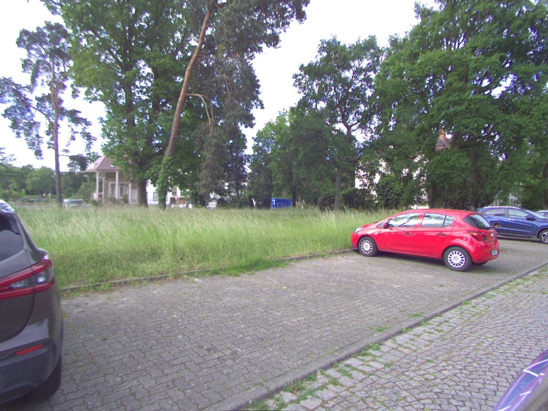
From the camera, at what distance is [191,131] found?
25.7 m

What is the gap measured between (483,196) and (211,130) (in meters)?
44.5

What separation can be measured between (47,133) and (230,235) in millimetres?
40799

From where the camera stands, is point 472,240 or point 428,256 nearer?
point 472,240

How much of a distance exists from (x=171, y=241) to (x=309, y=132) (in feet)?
85.9

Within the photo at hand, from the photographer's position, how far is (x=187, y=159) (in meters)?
28.1

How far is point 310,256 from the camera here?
961 centimetres

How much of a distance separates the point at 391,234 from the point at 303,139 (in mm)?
24944

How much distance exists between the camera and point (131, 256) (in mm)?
7459

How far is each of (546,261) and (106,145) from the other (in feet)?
95.2

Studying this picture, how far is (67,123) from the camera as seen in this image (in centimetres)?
3992

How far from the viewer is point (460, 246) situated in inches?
339

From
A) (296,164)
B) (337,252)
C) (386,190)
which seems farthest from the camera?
(386,190)

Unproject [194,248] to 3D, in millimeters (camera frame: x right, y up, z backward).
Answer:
(-1901, -984, -8074)

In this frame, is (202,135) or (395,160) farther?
(395,160)

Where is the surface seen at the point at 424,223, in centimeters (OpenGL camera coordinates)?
(407, -46, -938)

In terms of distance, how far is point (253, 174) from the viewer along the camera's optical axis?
5685 cm

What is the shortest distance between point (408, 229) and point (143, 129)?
23452mm

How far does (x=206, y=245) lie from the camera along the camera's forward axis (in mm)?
8264

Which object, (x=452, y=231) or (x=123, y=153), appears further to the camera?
(x=123, y=153)

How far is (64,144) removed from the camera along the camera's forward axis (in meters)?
39.5

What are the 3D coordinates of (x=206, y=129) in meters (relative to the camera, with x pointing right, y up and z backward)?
(-5.08, 5.44, -25.27)

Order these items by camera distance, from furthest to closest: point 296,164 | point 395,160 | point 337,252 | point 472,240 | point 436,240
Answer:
1. point 296,164
2. point 395,160
3. point 337,252
4. point 436,240
5. point 472,240
